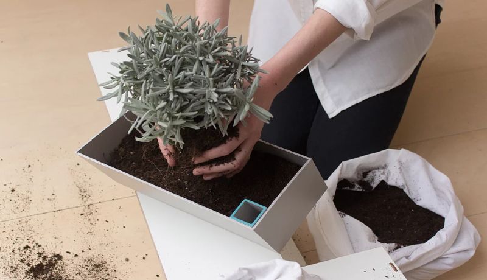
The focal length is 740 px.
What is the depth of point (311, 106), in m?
1.838
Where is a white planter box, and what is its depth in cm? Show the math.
Pixel: (262, 228)
Opposite edges: (77, 153), (307, 212)
Apparent size = sqrt((307 - 77)^2 + (212 - 153)^2) = 237 px
Real size ≈ 43.9 cm
Distance = focal length * real size / apparent size = 740 * 43.9 / 237 = 137.1 cm
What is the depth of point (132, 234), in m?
1.834
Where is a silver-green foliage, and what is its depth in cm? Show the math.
Pixel: (185, 79)
Opposite edges: (101, 84), (258, 80)
Apparent size = sqrt((258 - 101)^2 + (84 - 80)^2) = 157 px
Real size ≈ 26.5 cm
Distance = focal length * real size / apparent size = 740 * 26.5 / 157 = 124.9 cm
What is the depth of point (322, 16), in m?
1.456
